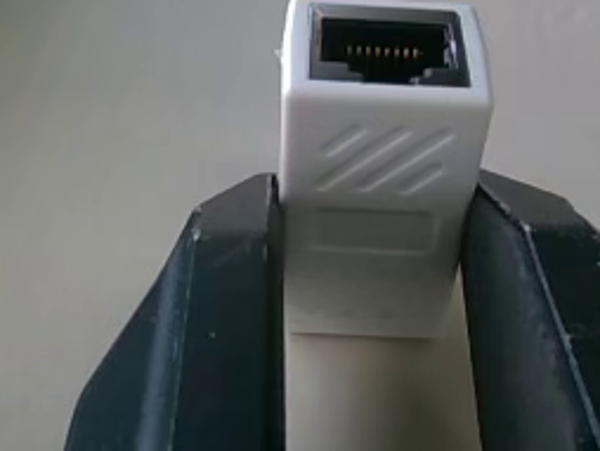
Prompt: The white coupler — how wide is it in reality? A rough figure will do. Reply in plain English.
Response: About 0.02 m across.

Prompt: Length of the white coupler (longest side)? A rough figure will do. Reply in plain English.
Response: About 0.04 m.

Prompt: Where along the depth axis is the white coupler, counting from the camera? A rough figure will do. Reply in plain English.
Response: Somewhere near 0.09 m.

